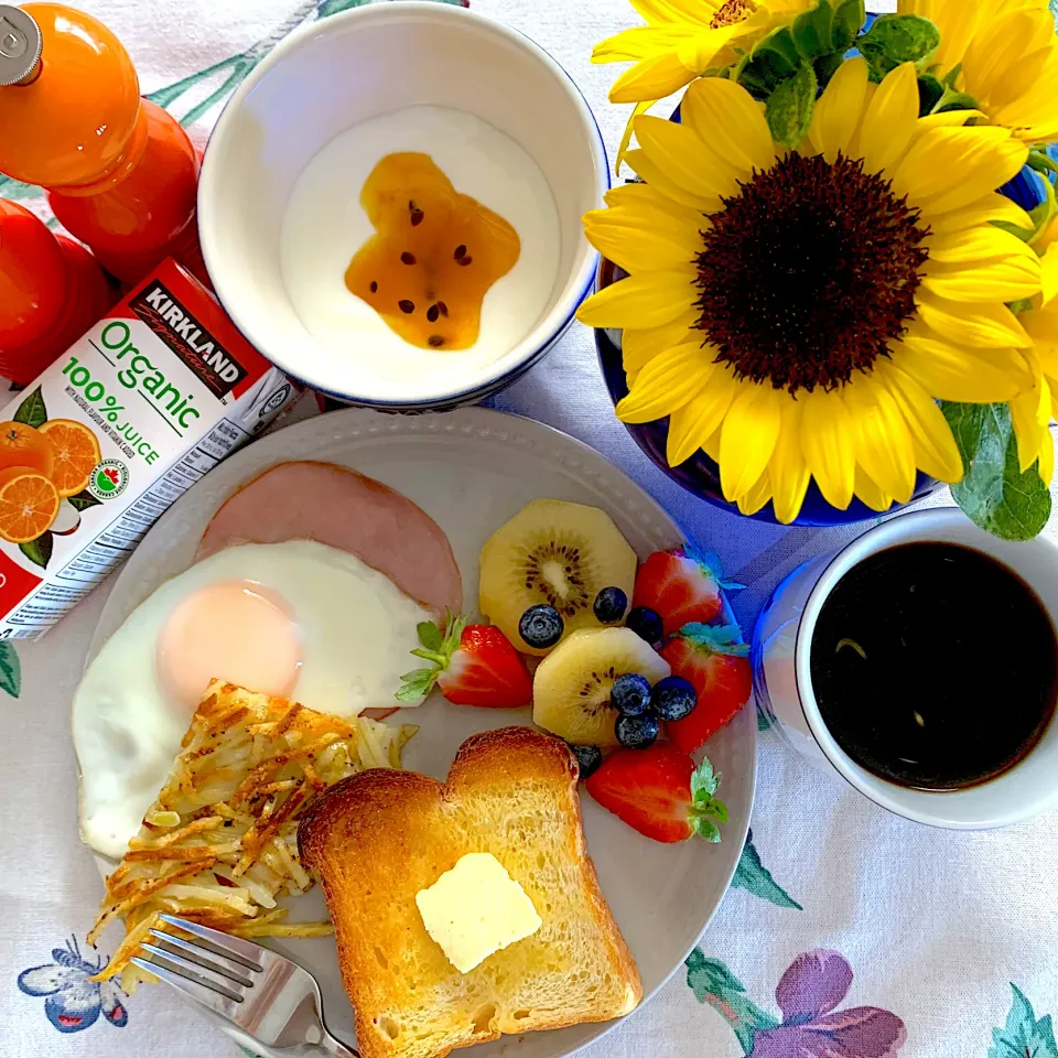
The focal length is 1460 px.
Roughly how far is the fried egg at pixel [238, 643] from the sunflower at pixel [817, 289] in the actual scene, in centimeters? Round it.
=> 27 cm.
Roughly how far is the slice of ham at pixel [343, 527] from the pat of butter at pixel [476, 910] in the actual scene, in centimeters? Round it.
=> 15 cm.
Roughly how far is the kiwi slice at pixel [552, 565] from the strawberry at pixel [660, 792] in the actual scene, in centimeters? Round it.
=> 9 cm.
Roughly how far is the spot at [44, 554] from the spot at [922, 403] in the actual scene, in centimeters? Round it.
=> 30 cm.
Roughly how far is the spot at [357, 217] from the spot at [736, 148] in the actual scene, in centimeters? Round it.
=> 18 cm.
depth of the spot at [736, 148]
I need it in centimeters. Round it.
=> 38 cm.
does the camera sit more than 30 cm from the kiwi slice at pixel [552, 565]
=> Yes.
Give the depth of the slice of ham at pixel [343, 527] relative to the camera. I need it in centimeters. Round it.
=> 55 cm.
